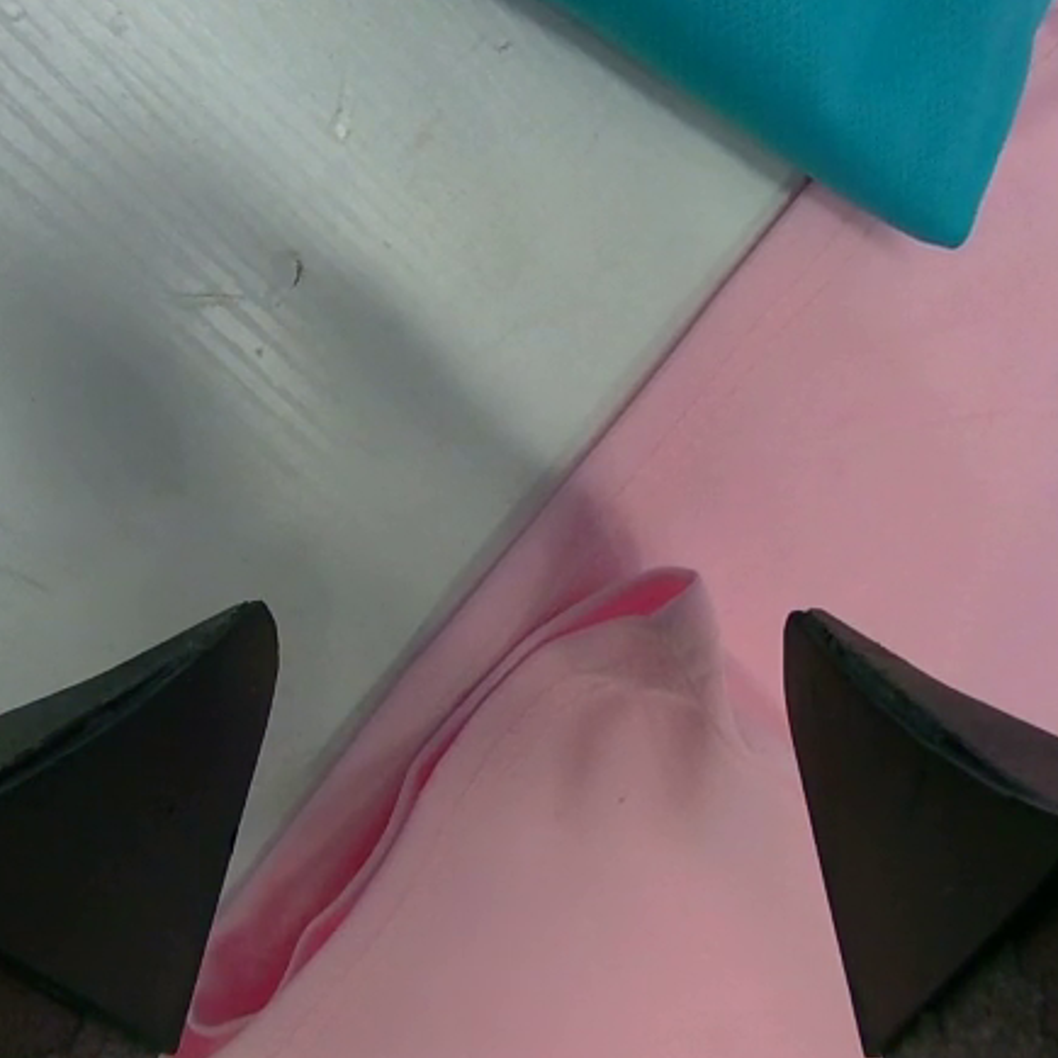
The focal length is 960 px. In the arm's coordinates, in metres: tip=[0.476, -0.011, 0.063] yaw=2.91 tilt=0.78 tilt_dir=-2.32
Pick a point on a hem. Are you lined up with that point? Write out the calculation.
Hem: pixel (631, 653)
Going straight down, the gripper lands at: (445, 555)
Offset right in the image: about 0.039 m
Offset up in the image: about -0.025 m
Image right, in the arm's axes = (cos(yaw), sin(yaw)) = (cos(2.91), sin(2.91)) = (-0.973, 0.230)
Image up, in the arm's axes = (-sin(yaw), cos(yaw)) = (-0.230, -0.973)
Move = offset right * image right + offset up * image up = 0.039 * (-0.973, 0.230) + (-0.025) * (-0.230, -0.973) = (-0.032, 0.033) m
New position = tip + move = (0.476, -0.011) + (-0.032, 0.033) = (0.444, 0.022) m
Distance to move = sqrt((-0.032)^2 + 0.033^2) = 0.046 m
Lined up (within 0.02 m)? 0.046 >= 0.02, so no
